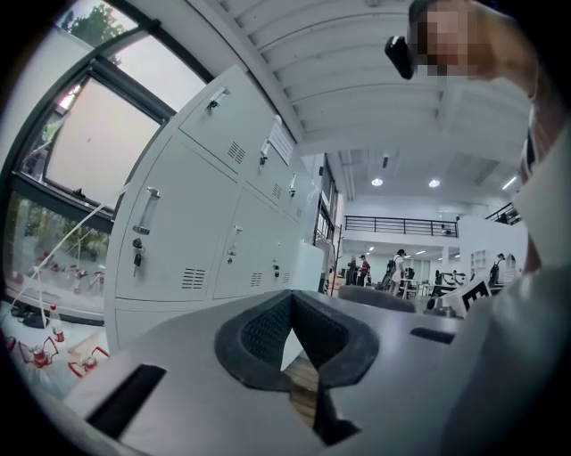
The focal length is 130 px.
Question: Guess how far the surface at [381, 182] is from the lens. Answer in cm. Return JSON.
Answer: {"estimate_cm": 515.3}

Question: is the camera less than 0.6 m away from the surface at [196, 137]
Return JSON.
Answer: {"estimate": true}

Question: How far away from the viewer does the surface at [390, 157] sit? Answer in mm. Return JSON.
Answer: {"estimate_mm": 3896}

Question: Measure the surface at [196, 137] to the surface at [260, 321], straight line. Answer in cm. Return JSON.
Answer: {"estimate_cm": 47.3}

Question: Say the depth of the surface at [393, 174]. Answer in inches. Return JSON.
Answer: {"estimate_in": 178.3}

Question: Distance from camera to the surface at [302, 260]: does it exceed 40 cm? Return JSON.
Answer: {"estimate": true}

